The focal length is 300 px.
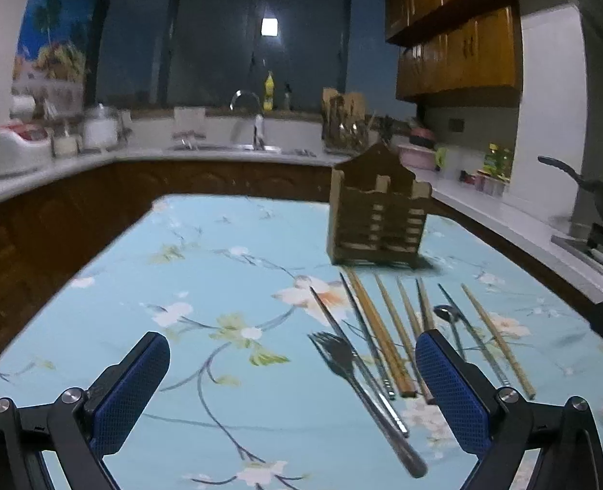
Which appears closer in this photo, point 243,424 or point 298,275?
point 243,424

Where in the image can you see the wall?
[552,107]

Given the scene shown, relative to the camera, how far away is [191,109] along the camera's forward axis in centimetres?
173.6

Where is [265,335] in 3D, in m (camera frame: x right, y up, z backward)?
(-0.035, -0.087, -0.277)

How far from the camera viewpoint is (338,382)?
0.23 metres

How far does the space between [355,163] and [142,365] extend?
17.02 inches

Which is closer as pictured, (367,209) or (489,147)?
(367,209)

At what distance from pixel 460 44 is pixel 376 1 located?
44.26 inches

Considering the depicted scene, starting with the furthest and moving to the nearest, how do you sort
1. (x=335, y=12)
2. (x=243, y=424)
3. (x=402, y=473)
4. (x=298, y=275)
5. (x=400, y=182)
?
(x=335, y=12) → (x=400, y=182) → (x=298, y=275) → (x=243, y=424) → (x=402, y=473)

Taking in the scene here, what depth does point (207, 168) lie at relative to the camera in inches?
54.60

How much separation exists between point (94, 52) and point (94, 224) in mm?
1622

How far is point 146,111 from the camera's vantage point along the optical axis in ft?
5.66

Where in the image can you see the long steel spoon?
(448, 314)

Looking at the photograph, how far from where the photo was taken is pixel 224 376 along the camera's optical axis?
0.722 ft

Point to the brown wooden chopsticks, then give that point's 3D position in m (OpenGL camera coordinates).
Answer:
[411,317], at (0.129, -0.084, -0.326)

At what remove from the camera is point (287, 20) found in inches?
68.30

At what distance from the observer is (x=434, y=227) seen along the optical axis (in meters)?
0.69

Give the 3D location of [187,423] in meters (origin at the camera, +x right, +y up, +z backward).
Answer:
(-0.079, -0.125, -0.170)

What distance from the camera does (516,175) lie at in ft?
2.88

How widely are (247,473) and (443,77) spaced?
1704 mm
